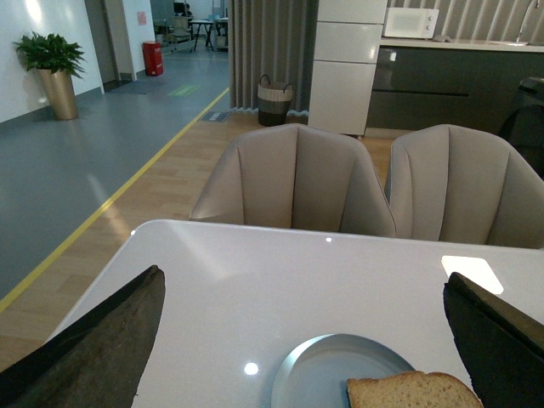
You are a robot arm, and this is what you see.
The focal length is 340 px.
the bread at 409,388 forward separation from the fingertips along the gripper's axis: 6.3 inches
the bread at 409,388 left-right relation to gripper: right
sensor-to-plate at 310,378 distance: 17.3 inches
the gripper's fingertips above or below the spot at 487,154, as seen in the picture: below
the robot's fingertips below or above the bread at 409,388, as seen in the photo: above
